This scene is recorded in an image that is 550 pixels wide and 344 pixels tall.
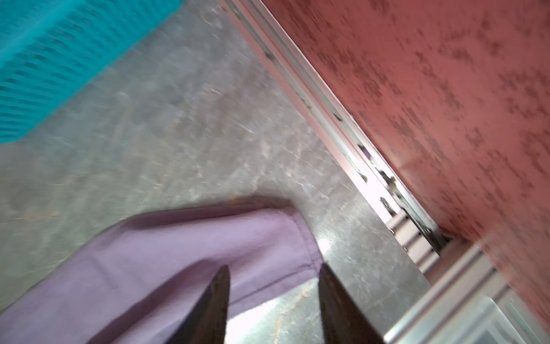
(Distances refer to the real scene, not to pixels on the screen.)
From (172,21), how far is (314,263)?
1.196ft

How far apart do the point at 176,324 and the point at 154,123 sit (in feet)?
0.817

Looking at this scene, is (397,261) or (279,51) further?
(279,51)

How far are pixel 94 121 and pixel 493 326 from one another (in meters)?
0.601

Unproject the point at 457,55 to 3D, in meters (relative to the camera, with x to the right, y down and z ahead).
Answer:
(0.140, -0.079, 0.144)

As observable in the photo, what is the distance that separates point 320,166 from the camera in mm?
268

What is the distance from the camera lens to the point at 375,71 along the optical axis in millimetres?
219

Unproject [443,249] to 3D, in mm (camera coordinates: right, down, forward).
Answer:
(262, 114, 293)

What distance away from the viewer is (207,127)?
0.263m

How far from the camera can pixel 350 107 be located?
301 millimetres

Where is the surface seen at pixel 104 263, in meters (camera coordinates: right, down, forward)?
(-0.216, 0.113, 0.249)

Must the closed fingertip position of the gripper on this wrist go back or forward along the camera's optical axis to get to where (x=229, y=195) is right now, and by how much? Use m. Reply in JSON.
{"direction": "forward", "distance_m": 0.165}

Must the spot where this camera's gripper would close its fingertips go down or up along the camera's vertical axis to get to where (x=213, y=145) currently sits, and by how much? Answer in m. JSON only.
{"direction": "up", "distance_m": 0.081}

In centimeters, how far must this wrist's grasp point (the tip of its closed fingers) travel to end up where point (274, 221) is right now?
16.7

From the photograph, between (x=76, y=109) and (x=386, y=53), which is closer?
(x=386, y=53)

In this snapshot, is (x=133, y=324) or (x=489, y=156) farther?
(x=133, y=324)

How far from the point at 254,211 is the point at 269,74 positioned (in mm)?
178

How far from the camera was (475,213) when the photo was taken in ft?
0.759

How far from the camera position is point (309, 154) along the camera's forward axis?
268mm

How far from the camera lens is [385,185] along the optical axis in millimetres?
310

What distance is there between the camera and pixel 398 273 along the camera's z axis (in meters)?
0.267

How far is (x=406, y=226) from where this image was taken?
287 millimetres

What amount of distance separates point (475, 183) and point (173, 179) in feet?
1.147

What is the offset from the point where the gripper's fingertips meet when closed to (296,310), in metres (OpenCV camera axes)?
(0.033, 0.125, 0.163)

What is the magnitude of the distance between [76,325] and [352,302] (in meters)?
0.356
